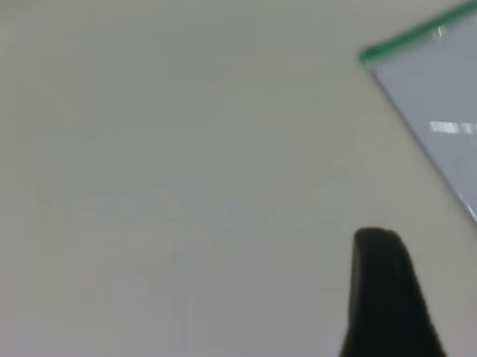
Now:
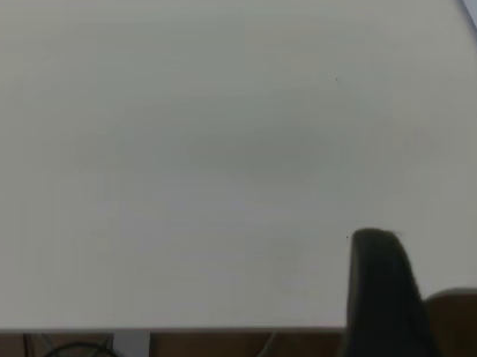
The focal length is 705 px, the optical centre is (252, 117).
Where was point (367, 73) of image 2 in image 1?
[354, 223]
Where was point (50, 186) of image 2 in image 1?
out of view
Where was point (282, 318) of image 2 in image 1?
out of view
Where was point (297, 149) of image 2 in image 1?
[312, 305]
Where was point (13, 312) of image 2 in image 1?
out of view
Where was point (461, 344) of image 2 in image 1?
out of view
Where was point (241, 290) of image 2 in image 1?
out of view
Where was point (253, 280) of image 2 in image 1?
out of view
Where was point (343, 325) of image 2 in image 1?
on the gripper
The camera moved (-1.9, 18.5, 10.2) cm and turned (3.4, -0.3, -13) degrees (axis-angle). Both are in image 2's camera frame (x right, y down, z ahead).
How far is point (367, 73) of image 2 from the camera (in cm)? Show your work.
Match in image 1: (354, 223)
Lens distortion: small
With the camera's turn undone = (354, 223) rotated by (-3.4, 0.3, 13) degrees = (327, 287)
Parallax in y = 287 − 73 = 214 px
Pixels from centre = 287 − 117 = 170 px
Depth = (focal length × move down − pixels from centre × move ahead) ÷ parallax = (705 × 18.5 − 170 × 10.2) ÷ 214 = (13042.5 − 1734) ÷ 214 = 11308.5 ÷ 214 = 52.8 cm
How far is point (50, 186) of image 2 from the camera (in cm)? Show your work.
Match in image 1: out of view, so can't triangulate
Estimated depth ≈ 49.1 cm
